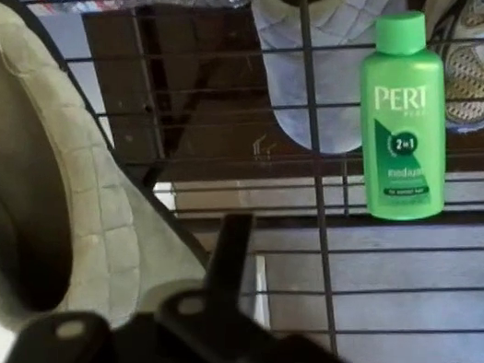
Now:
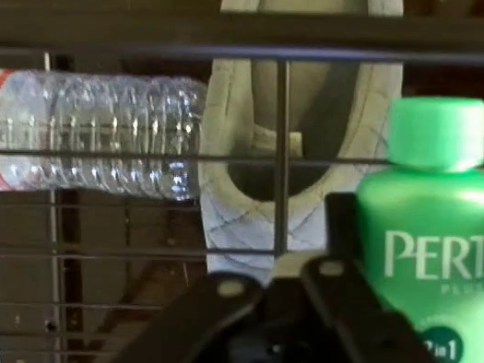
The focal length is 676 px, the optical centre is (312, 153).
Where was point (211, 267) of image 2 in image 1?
[266, 59]
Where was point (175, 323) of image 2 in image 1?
on the gripper
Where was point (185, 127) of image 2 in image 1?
out of view
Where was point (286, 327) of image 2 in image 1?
on the gripper
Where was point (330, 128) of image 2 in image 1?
out of view
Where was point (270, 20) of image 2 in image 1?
out of view
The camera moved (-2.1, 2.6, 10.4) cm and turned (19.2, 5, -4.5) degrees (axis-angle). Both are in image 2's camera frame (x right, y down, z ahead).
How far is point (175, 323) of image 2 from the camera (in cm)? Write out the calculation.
Same point in image 1: it moves with the camera, so can't triangulate
Estimated depth ≈ 10.8 cm
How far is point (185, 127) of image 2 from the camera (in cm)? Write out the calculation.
Same point in image 1: out of view, so can't triangulate
Estimated depth ≈ 32.6 cm
